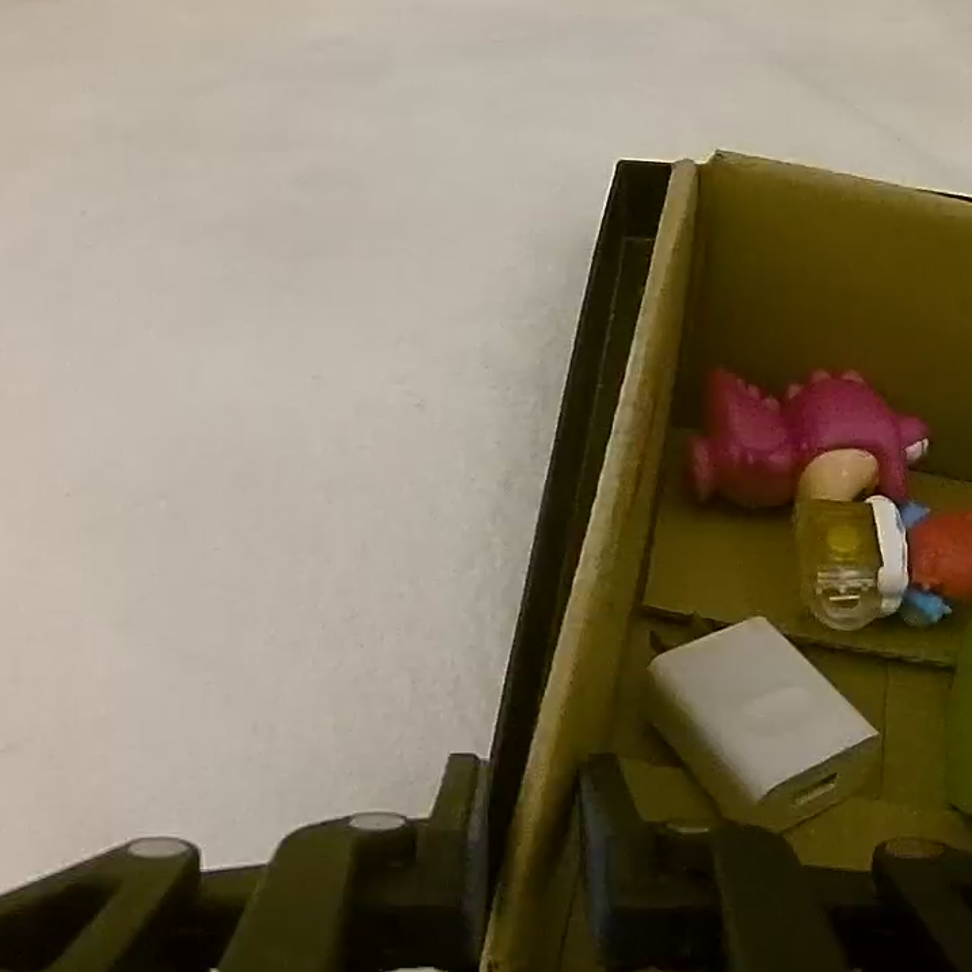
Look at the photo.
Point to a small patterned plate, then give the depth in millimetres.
Not in view

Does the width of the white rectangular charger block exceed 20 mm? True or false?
True

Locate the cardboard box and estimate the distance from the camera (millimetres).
(929, 273), 233 mm

